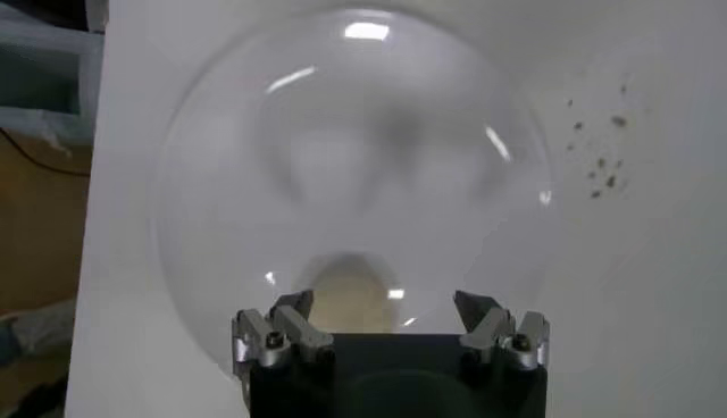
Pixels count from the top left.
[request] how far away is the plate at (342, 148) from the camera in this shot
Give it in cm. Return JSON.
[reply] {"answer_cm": 31.6}
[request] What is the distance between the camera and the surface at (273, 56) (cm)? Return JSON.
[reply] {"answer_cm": 29.2}
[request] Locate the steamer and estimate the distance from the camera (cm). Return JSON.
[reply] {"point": null, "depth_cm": null}
